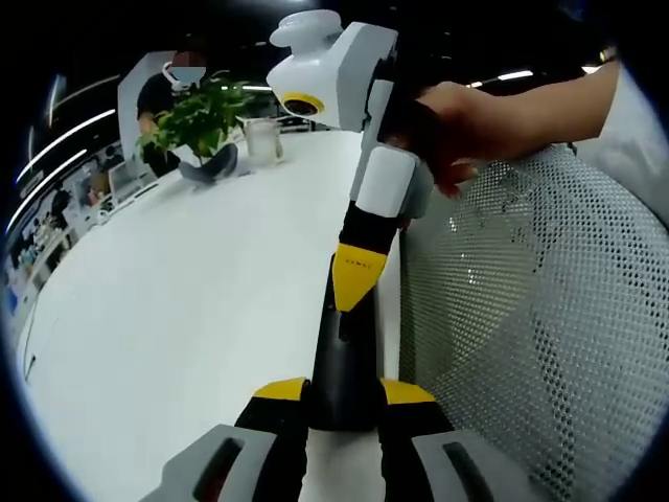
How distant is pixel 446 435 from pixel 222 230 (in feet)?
1.056

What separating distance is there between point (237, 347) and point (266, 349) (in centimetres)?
2.3

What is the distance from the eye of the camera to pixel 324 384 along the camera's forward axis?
109 millimetres

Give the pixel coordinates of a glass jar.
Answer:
(263,138)

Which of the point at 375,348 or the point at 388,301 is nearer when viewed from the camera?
the point at 375,348

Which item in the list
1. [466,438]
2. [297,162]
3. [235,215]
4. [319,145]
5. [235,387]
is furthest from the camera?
[319,145]

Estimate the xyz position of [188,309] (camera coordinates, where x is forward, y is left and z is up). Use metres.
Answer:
(0.167, 0.148, -0.037)

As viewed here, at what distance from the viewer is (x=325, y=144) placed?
29.84 inches

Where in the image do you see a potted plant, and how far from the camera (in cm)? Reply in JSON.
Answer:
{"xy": [204, 120], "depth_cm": 38.9}

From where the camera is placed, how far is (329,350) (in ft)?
0.414

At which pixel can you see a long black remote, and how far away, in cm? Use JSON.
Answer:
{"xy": [343, 361], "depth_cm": 11.9}

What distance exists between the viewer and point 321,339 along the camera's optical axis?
0.135 m

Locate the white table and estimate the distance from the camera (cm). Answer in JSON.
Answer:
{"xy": [178, 303], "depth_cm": 17.1}

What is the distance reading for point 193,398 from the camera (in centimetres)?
10.6

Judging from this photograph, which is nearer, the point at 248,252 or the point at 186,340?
the point at 186,340

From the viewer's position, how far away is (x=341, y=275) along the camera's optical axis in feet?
0.418

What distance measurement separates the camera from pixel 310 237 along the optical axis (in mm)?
250

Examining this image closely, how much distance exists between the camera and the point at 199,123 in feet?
1.267

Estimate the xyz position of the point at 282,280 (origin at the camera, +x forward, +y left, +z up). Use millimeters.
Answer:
(196, 58, -10)

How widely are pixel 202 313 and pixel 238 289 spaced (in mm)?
42

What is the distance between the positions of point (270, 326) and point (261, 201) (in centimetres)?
25.6
